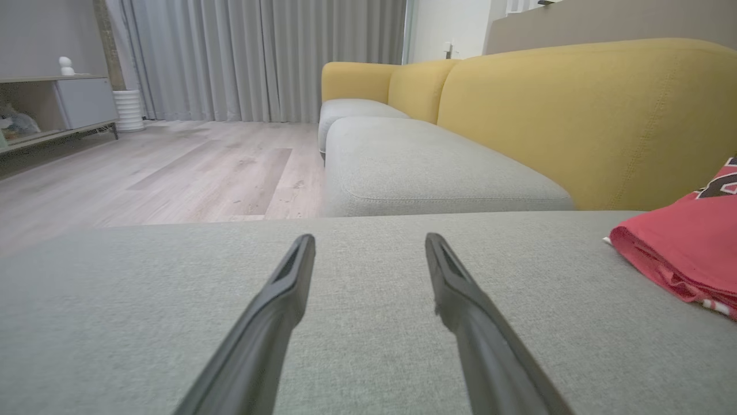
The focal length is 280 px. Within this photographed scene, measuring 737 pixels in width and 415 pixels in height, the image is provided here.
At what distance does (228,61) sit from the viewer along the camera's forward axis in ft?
9.958

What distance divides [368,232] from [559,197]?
0.512 m

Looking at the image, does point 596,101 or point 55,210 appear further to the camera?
point 55,210

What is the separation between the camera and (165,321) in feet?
0.646

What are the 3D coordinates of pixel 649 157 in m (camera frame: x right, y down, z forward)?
(0.574, -0.125, 0.547)

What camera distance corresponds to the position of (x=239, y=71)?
10.140 feet

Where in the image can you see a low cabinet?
(52,104)

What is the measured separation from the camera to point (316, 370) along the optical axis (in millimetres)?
168

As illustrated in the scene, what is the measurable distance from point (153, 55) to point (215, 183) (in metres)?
2.585

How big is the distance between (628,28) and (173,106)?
12.718ft

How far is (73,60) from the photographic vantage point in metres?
2.127

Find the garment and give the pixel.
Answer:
(686, 253)

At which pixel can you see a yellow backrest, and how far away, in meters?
[576, 116], 0.672 meters

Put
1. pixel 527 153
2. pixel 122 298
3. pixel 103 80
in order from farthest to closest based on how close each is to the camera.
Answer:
pixel 103 80 → pixel 527 153 → pixel 122 298

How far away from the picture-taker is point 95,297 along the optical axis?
21.8 centimetres

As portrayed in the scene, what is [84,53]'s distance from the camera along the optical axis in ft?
7.296

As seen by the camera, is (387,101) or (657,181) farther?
(387,101)

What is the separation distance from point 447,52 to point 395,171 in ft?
6.252

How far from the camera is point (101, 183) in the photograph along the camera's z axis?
1.399 meters

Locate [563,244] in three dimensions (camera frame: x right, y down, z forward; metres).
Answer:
(0.223, 0.028, 0.315)
